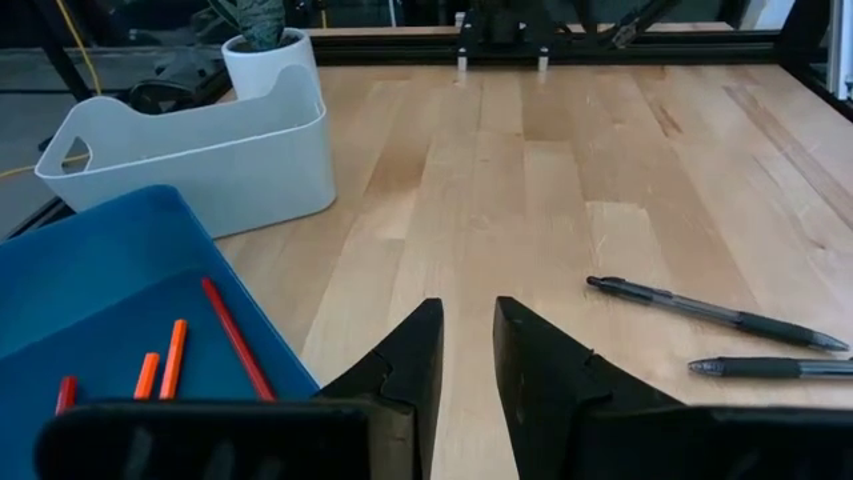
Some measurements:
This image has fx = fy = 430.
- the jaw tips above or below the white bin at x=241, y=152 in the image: below
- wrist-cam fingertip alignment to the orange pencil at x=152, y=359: 0.17 m left, 0.09 m down
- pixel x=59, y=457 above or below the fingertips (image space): below
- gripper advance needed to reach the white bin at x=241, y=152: 0.21 m
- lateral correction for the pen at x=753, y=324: right
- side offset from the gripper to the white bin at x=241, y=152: 0.14 m left
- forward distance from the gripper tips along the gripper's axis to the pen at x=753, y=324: 0.13 m
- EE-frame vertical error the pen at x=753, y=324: 0.08 m down
